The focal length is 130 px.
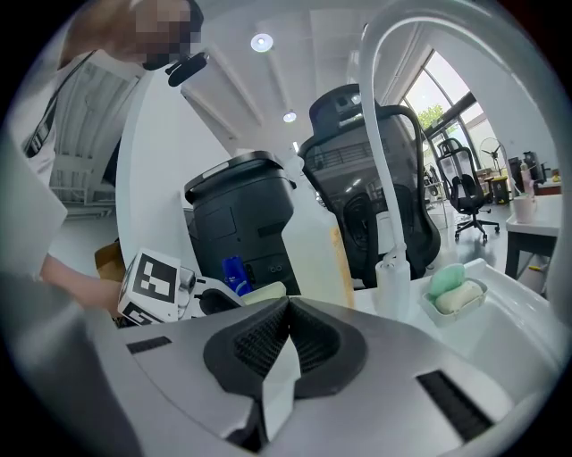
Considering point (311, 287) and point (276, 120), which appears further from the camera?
point (276, 120)

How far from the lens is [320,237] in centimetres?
16.1

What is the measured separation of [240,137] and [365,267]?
6649 mm

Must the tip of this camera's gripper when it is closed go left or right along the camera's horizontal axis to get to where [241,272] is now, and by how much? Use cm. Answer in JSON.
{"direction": "left", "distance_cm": 11.6}

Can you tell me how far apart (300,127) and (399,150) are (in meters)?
6.178

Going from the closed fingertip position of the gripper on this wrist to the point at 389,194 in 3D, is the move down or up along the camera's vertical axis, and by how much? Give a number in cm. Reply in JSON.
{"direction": "up", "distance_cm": 10.5}

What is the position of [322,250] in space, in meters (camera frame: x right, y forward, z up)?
(0.042, 0.163, -0.025)

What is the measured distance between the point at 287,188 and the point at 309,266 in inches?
18.74

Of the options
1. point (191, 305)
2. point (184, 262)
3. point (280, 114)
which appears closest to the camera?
point (191, 305)

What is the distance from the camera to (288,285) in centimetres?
55.8

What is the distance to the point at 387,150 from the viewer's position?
1.301ft

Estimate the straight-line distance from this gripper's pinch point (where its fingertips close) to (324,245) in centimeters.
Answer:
8.2

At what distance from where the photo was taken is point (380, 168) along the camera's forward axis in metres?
0.161

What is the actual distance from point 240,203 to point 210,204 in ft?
0.532

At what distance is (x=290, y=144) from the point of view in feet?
17.268

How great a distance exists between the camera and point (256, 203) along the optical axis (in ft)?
1.816

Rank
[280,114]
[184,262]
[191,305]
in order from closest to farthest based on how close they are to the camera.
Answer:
[191,305]
[184,262]
[280,114]

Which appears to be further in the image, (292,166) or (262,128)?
(262,128)

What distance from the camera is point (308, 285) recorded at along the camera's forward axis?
18.3cm

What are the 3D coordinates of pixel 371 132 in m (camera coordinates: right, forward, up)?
(0.109, 0.137, 0.128)

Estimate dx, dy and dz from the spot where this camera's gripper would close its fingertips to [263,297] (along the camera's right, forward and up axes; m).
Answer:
(-0.050, 0.184, -0.103)

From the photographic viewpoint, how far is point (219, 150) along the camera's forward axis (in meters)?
2.435

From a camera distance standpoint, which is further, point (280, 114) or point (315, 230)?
point (280, 114)

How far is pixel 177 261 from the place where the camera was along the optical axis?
0.155 metres

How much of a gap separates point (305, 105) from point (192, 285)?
22.708 ft

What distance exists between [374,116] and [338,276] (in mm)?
204

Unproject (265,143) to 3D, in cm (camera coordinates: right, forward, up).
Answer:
(-95.2, 521.3, 375.1)
